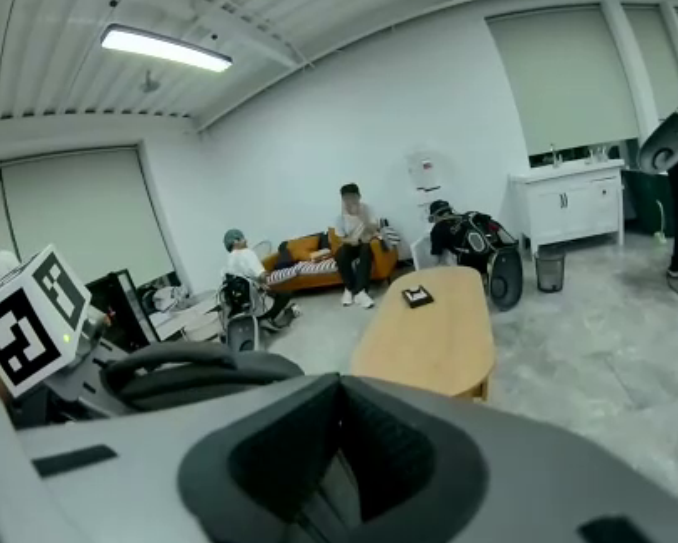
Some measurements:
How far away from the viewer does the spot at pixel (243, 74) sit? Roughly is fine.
8ft
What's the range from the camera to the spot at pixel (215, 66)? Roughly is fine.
6ft
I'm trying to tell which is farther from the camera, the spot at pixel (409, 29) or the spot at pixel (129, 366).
the spot at pixel (409, 29)
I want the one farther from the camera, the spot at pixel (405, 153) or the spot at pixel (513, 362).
the spot at pixel (405, 153)
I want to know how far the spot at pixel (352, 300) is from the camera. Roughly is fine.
8ft
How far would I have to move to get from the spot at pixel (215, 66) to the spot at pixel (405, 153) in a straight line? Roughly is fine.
7ft
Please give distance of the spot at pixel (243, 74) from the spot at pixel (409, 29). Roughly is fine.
6ft
